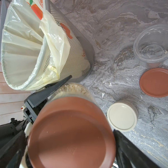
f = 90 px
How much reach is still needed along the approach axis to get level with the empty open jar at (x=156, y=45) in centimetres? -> ~25.3 cm
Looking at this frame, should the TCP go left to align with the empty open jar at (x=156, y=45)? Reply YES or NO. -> NO
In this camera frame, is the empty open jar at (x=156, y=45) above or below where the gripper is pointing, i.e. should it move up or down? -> Up
